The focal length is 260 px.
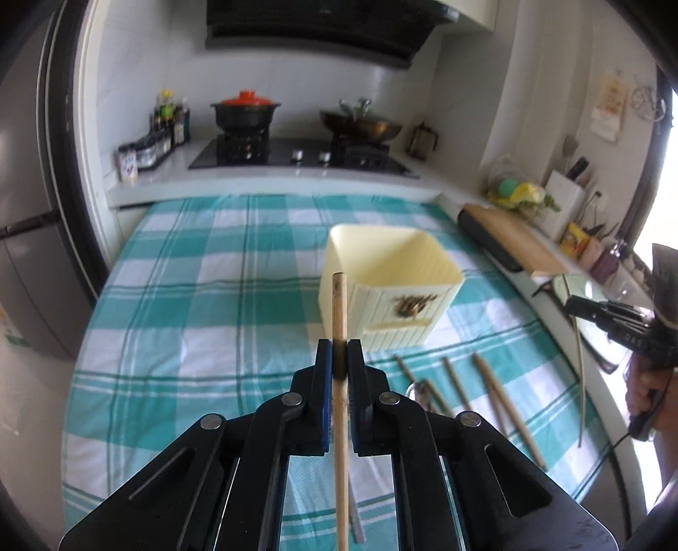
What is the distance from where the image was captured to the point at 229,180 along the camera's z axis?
598 millimetres

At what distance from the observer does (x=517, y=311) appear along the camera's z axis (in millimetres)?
472

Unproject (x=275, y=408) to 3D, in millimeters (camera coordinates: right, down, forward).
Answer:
(-19, 40, 73)

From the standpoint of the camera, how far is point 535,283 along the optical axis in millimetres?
462

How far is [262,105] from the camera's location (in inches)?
26.73

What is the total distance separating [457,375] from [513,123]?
99.8 cm

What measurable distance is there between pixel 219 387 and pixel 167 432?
91mm

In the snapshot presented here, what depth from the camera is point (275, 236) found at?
1.711 ft

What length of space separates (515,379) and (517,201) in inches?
27.59

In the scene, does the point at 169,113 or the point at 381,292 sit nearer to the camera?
the point at 381,292

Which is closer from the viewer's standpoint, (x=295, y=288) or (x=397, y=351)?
(x=397, y=351)

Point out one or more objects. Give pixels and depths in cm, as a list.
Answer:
- cream utensil holder [392, 293]: 27.5 cm
- spoon [422, 390]: 29.3 cm
- teal checked tablecloth [190, 321]: 33.3 cm
- wooden chopstick [340, 310]: 13.7 cm
- black pot [245, 113]: 67.3 cm
- wok [360, 123]: 73.6 cm

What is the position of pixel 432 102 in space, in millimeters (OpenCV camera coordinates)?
(476, -881, 1016)

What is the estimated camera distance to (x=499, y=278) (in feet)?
1.828

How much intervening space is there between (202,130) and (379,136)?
2.532ft

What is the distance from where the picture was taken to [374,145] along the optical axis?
34.42 inches

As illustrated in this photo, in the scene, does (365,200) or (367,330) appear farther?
(365,200)

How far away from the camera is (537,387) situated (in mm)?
330
